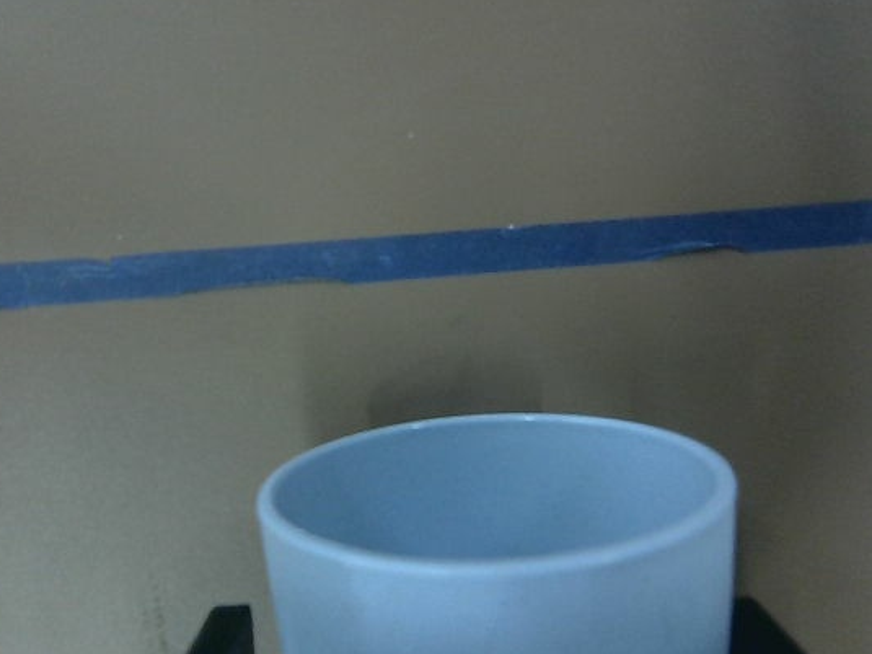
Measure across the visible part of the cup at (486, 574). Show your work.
Physical span ~ 8.0 cm
Endpoints: (269, 574), (732, 574)
Span in pixels = 732 - 269 = 463 px
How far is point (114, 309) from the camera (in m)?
0.169
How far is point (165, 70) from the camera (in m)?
0.167
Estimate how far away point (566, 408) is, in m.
0.173
